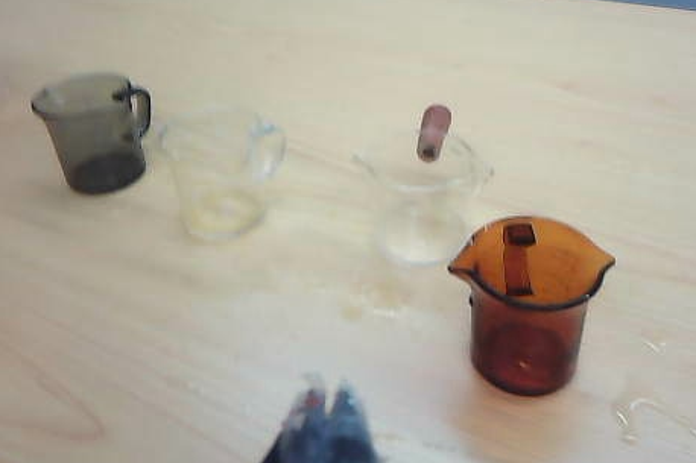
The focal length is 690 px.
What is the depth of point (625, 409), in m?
0.304
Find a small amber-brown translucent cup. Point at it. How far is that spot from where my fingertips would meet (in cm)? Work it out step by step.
Where the fingertips would meet: pixel (330, 403), depth ≈ 9.6 cm
Small amber-brown translucent cup: pixel (532, 272), depth ≈ 32.4 cm
Ahead = object depth - fingertip depth = 32.4 - 9.6 = 22.8 cm
Right of the fingertips ≈ 7.3 cm
Down from the fingertips ≈ 2.8 cm
Straight-line distance = √(ahead² + right² + down²) = √(22.8² + 7.3² + 2.8²) = 24.1 cm
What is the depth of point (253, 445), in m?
0.294
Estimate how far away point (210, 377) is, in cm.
32.4
